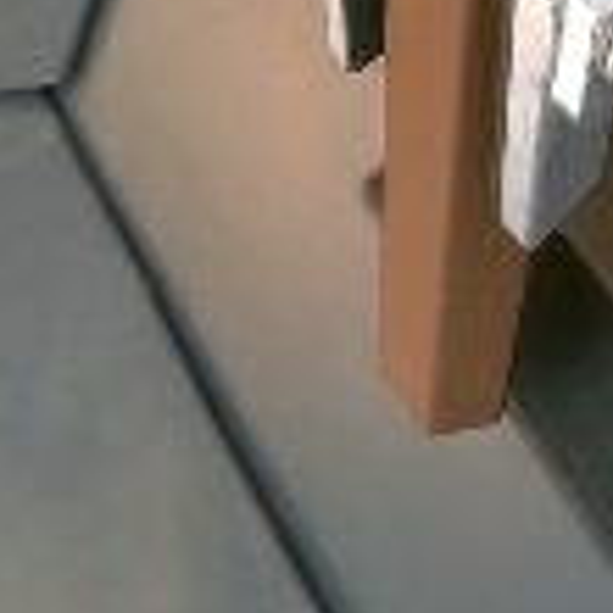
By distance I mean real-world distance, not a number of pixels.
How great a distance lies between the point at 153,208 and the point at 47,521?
0.348ft

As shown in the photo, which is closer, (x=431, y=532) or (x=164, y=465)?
(x=431, y=532)

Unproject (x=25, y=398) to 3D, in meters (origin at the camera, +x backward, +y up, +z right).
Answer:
(-0.377, -0.028, -0.115)

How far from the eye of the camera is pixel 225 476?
353 mm

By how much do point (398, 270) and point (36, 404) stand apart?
0.247 metres

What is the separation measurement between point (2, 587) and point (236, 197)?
14.4 cm

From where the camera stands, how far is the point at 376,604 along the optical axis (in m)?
0.324

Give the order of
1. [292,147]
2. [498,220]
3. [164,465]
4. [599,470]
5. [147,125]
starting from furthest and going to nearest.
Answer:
[147,125]
[164,465]
[292,147]
[599,470]
[498,220]

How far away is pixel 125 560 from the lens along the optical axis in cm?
34.8

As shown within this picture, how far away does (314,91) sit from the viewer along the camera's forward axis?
32.1cm

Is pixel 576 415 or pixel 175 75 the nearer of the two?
pixel 576 415

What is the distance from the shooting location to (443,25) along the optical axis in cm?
12.5

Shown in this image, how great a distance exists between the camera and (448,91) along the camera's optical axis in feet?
0.428

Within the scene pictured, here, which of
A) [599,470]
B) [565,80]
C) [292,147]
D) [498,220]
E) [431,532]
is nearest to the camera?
[565,80]

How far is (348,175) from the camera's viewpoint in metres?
0.313

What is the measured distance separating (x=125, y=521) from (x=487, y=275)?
231mm

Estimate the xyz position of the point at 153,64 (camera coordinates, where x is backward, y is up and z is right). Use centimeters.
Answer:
(-38.1, 7.8, -6.5)

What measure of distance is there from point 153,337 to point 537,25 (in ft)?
0.940

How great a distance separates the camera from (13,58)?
41.3cm

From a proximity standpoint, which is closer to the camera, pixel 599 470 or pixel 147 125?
pixel 599 470

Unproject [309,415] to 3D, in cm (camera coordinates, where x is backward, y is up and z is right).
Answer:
(-33.7, -3.1, 0.2)

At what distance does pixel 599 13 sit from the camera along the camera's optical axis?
0.100m
